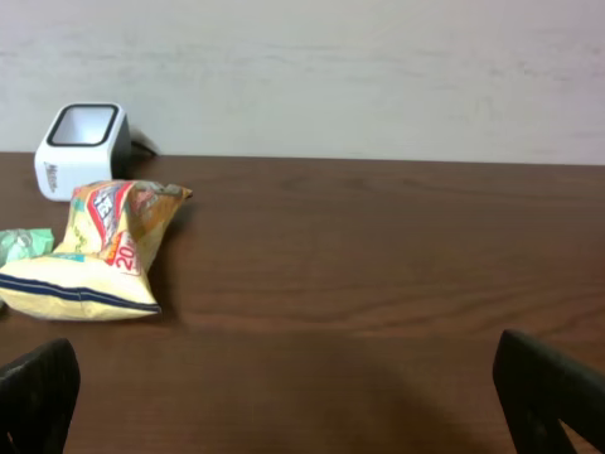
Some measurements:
the chip bag seen at column 82, row 283 left-right relation to gripper: Left.
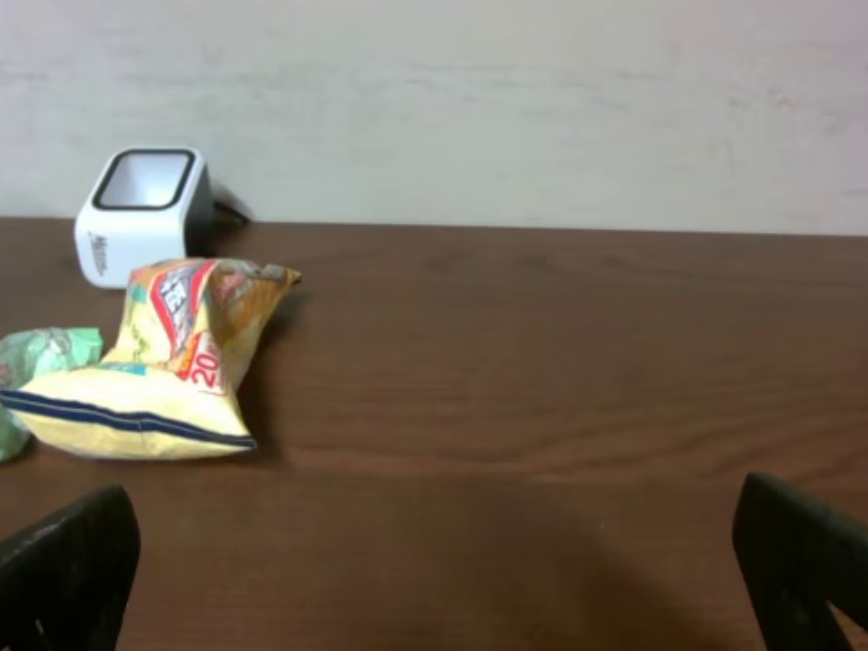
the chip bag seen at column 143, row 405 left-right relation to gripper: Left.
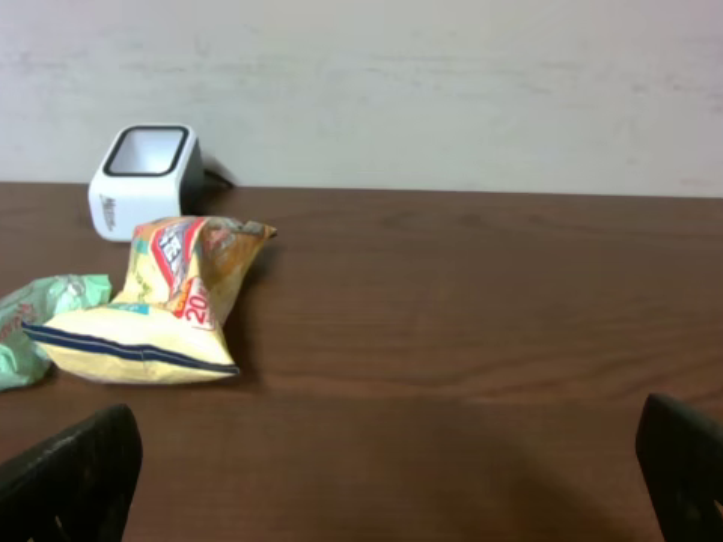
the chip bag seen at column 145, row 339 left-right relation to gripper: Left.
